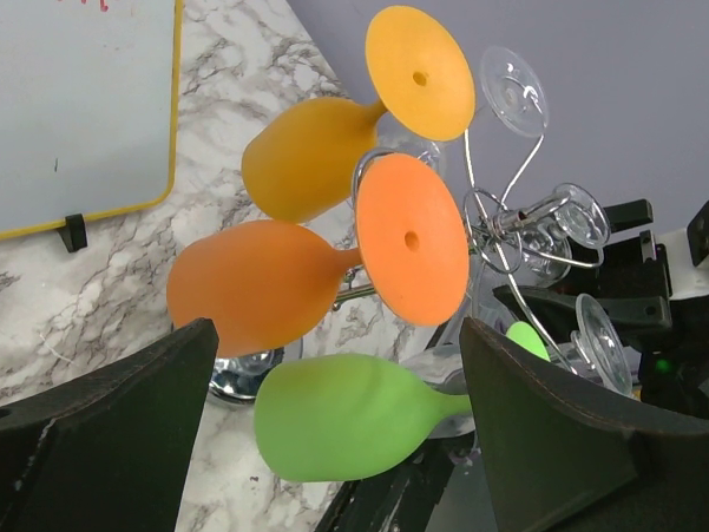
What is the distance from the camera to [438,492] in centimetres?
62.3

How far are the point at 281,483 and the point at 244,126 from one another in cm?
42.9

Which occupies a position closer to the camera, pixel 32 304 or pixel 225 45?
pixel 32 304

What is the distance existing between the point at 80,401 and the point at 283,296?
0.162m

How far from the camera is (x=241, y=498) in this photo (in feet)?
1.478

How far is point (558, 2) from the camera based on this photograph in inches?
23.31

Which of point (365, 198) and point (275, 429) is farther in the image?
point (275, 429)

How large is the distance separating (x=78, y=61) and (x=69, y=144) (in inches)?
2.52

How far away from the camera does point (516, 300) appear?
1.209 feet

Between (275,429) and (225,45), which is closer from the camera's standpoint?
(275,429)

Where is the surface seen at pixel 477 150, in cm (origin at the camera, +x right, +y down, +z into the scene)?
(20.1, -18.9, 75.6)

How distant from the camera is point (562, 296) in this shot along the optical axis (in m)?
0.364

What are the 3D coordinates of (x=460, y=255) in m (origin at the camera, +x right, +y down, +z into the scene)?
(0.050, -0.005, 0.217)

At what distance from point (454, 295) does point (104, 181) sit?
339mm

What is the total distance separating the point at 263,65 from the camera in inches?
25.86

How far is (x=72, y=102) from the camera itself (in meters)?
0.349

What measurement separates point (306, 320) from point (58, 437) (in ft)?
0.595

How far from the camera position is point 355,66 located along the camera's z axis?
771 millimetres

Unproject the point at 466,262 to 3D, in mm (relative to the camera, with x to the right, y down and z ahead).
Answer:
(53, -2, 218)

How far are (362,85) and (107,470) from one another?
77.4 cm

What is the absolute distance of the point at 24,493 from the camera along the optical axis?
2.56 inches

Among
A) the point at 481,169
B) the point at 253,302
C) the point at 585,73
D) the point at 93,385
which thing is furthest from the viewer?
the point at 481,169

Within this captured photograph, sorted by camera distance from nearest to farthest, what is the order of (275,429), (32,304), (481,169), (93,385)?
1. (93,385)
2. (275,429)
3. (32,304)
4. (481,169)
